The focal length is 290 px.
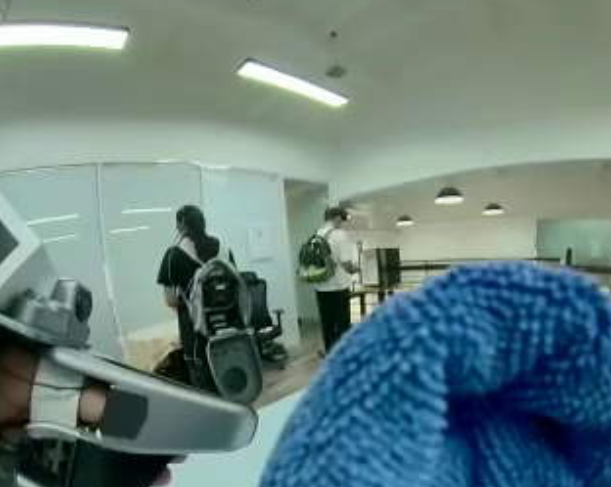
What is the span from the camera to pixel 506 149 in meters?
2.951

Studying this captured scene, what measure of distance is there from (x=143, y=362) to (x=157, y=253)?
1297 mm

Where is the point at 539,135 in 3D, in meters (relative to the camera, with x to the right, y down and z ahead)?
(2.394, -1.359, 2.672)

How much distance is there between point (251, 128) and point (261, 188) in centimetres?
77.6

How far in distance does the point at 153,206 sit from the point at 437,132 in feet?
10.878

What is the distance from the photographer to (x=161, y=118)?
322.2 cm

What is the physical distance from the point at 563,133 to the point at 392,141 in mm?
2126

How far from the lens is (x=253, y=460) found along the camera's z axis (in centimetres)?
47.7

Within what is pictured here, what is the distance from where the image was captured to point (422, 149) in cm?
374.4

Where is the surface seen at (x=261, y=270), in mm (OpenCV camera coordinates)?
(-549, 327, 3766)

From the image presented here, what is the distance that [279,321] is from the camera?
3.230m

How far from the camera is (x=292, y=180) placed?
428.5 cm

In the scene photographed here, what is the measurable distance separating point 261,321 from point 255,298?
0.265m

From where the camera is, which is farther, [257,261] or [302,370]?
[257,261]

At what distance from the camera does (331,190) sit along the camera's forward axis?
4.747 m

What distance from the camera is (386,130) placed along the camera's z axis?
13.463 ft

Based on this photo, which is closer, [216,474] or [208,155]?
[216,474]

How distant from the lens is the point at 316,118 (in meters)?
4.441

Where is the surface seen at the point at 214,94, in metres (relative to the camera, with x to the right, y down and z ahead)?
(-1.086, -1.761, 3.589)

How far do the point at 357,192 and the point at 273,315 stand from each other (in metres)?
2.201

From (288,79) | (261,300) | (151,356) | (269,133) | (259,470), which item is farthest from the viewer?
(269,133)

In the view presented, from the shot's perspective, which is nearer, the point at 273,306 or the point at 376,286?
the point at 376,286

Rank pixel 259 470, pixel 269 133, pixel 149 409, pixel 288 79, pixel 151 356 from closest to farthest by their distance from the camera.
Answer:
pixel 149 409 < pixel 259 470 < pixel 151 356 < pixel 288 79 < pixel 269 133
